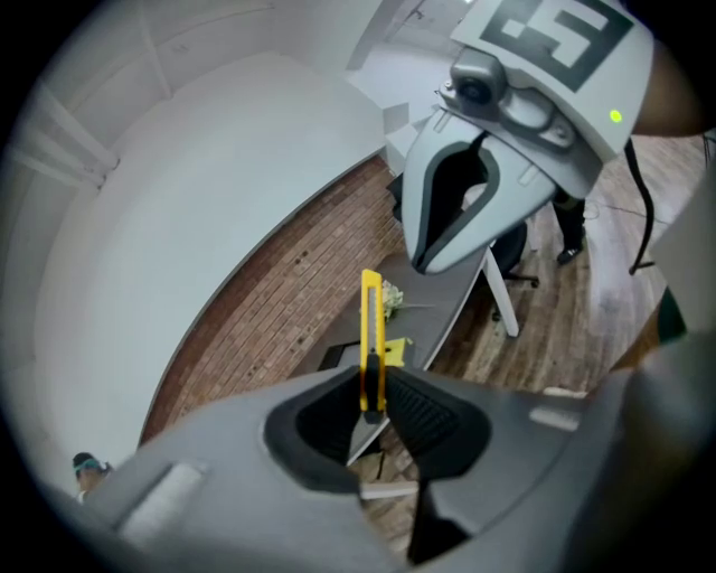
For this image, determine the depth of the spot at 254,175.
Approx. 0.715 m
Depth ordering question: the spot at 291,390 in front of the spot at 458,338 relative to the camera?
Yes
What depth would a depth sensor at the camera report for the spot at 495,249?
Approx. 0.861 m
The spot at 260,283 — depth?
Approx. 0.948 m
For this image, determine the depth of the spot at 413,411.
Approx. 0.073 m
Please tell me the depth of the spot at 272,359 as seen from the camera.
Approx. 0.980 m
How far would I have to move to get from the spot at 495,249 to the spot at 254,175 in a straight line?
Approx. 1.427 m
